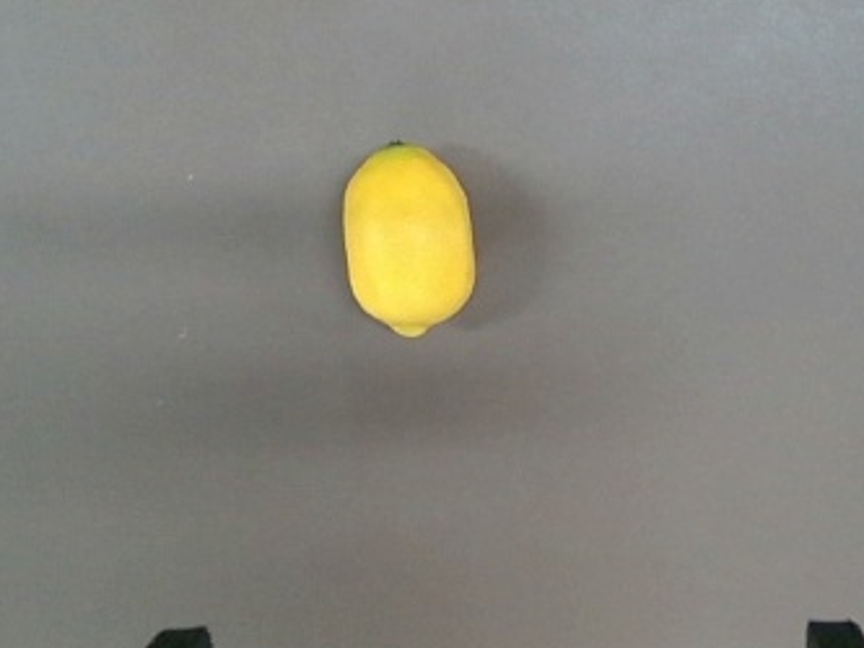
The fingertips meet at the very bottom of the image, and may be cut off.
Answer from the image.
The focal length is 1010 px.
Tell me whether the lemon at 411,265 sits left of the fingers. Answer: yep
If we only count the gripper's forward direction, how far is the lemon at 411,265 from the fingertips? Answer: That'd be 29.8 centimeters.
